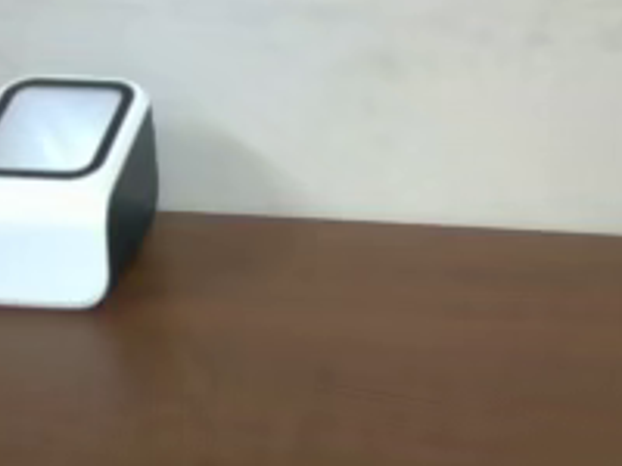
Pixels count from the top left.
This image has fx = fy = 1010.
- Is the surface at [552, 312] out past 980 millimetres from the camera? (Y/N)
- N
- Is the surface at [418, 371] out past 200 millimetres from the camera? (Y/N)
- Y
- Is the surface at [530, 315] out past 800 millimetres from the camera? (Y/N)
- N
